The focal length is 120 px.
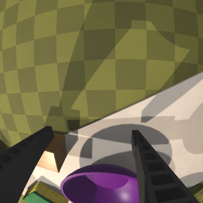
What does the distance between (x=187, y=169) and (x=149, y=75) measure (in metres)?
0.148

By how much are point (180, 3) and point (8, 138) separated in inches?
10.94

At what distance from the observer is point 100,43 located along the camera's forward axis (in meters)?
0.098

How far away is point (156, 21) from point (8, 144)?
0.258 meters

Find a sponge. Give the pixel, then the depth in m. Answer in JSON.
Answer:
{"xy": [43, 195], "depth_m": 0.157}

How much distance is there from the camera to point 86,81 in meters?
0.110

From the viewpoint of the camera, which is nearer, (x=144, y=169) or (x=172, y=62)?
(x=144, y=169)

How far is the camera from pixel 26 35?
0.102 meters

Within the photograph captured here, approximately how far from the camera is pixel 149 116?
0.111m

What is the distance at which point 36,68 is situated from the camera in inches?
4.42

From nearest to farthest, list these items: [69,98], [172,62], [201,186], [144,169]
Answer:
1. [144,169]
2. [172,62]
3. [69,98]
4. [201,186]

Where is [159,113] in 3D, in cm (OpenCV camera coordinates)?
(5.5, 1.2, 10.9)

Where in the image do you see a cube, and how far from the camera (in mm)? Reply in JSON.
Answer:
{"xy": [54, 154], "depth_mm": 103}

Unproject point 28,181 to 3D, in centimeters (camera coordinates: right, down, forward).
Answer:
(-15.1, 15.7, 18.6)

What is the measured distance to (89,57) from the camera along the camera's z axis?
103mm

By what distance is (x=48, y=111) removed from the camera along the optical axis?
0.414ft

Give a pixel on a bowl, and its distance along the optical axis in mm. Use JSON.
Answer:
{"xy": [101, 185], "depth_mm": 149}

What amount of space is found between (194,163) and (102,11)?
0.714ft

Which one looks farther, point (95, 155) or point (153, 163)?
point (95, 155)

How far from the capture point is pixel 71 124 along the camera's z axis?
0.418 feet
